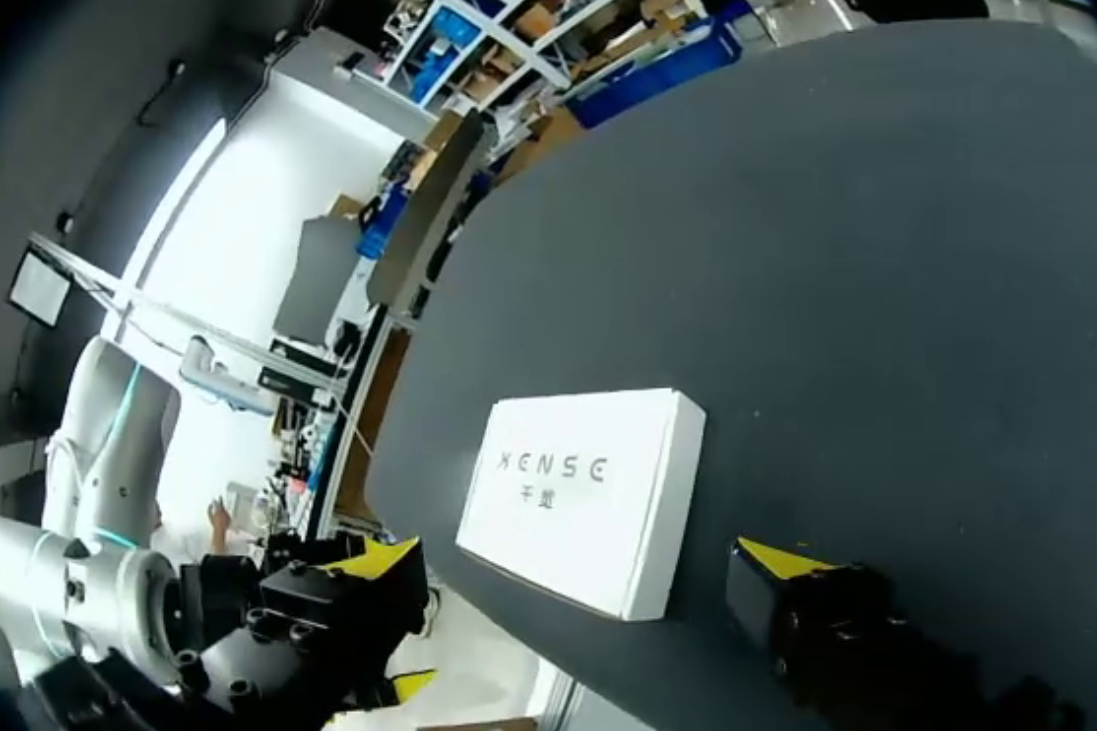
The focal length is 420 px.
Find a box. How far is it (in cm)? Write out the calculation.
Pixel: (587, 495)
Opposite edges: (555, 594), (606, 393)
Span in the image = √((606 − 555)² + (594 − 393)²) = 207 px
Actual span ≈ 13.5 cm
Distance = focal length × actual span ÷ span in the image = 420 × 13.5 ÷ 207 = 27.4 cm
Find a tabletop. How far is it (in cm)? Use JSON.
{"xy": [893, 227], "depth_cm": 20.4}
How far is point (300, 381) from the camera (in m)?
1.24
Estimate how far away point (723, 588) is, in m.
0.21
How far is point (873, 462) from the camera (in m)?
0.18
